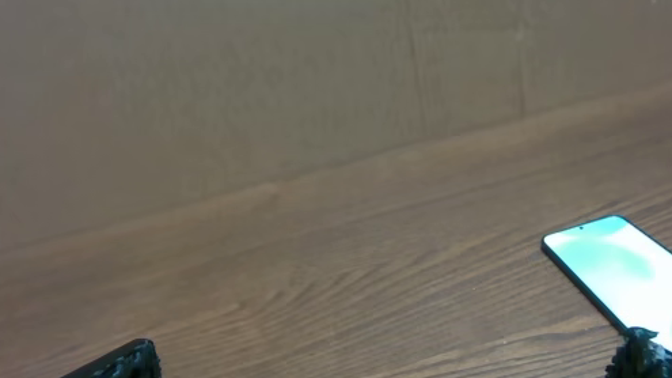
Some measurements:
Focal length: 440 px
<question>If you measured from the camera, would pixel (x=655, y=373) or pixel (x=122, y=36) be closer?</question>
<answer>pixel (x=655, y=373)</answer>
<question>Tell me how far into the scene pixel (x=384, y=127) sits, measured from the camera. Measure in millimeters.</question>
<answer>about 614 millimeters</answer>
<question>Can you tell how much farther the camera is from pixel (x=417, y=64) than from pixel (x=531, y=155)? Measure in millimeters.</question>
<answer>about 78 millimeters</answer>
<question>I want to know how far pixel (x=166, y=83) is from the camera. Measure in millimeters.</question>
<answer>about 573 millimeters</answer>
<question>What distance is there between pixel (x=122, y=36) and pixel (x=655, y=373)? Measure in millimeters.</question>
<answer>about 604 millimeters</answer>
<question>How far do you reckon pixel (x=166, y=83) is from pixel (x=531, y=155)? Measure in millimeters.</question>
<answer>about 455 millimeters</answer>
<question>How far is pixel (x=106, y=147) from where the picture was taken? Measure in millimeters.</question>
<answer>about 599 millimeters</answer>
